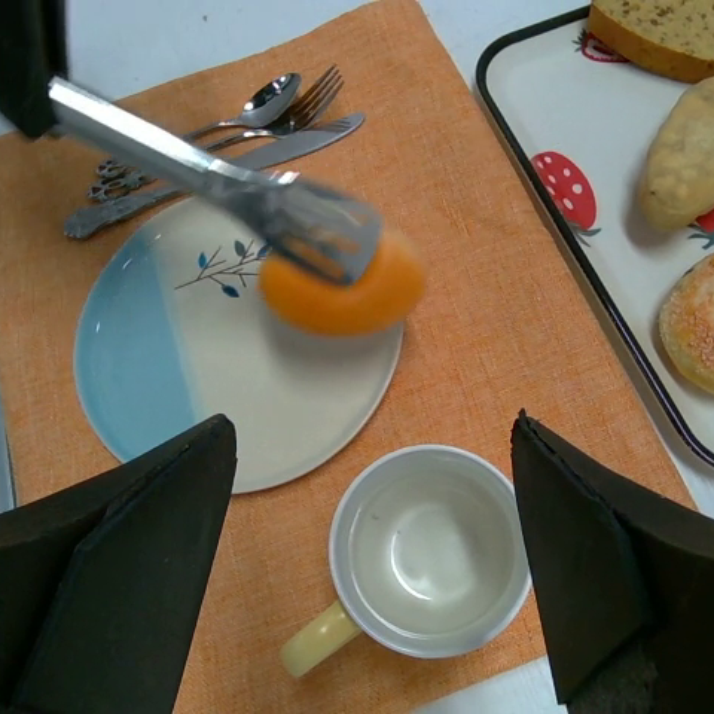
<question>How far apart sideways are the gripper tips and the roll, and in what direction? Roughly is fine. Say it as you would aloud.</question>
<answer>Left two centimetres</answer>
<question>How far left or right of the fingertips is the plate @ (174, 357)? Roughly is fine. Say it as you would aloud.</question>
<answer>Left thirteen centimetres</answer>
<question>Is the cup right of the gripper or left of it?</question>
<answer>Right</answer>
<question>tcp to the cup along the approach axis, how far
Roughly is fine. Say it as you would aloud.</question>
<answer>Two centimetres</answer>
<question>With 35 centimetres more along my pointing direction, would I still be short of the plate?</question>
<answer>No</answer>
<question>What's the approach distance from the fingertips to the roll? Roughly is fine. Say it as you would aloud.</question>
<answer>Thirteen centimetres</answer>
